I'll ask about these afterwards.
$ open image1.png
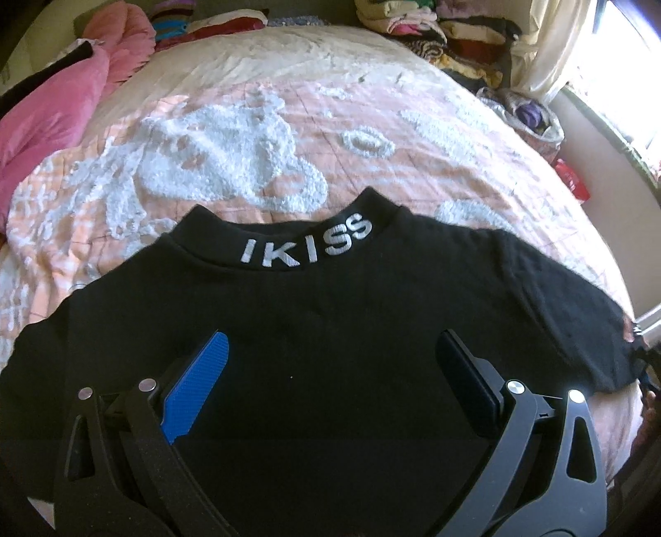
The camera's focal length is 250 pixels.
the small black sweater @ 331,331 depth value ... 14 centimeters
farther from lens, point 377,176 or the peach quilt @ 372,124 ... the peach quilt @ 372,124
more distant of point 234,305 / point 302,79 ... point 302,79
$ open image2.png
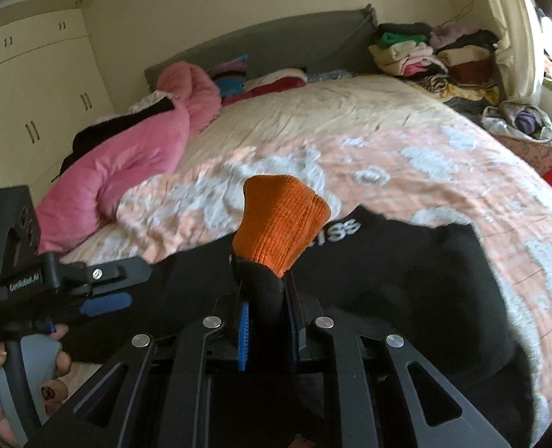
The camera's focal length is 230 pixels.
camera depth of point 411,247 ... 22 centimeters
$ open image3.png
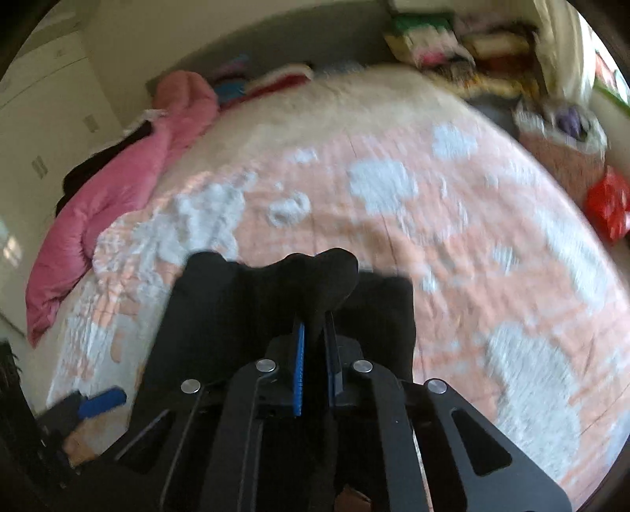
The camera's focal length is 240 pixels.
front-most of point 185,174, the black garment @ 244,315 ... the black garment @ 244,315
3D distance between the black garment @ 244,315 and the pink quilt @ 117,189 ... 66 centimeters
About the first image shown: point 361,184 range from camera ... 22 centimeters
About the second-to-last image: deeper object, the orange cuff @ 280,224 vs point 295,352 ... the orange cuff @ 280,224
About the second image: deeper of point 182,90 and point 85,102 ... point 85,102
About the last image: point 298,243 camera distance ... 27 centimeters
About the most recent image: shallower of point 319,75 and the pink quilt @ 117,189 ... the pink quilt @ 117,189
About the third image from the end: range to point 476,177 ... 25 centimeters
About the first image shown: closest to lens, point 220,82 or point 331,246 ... point 331,246
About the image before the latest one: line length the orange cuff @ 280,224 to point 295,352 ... 6 centimeters
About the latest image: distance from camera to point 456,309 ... 17 centimeters
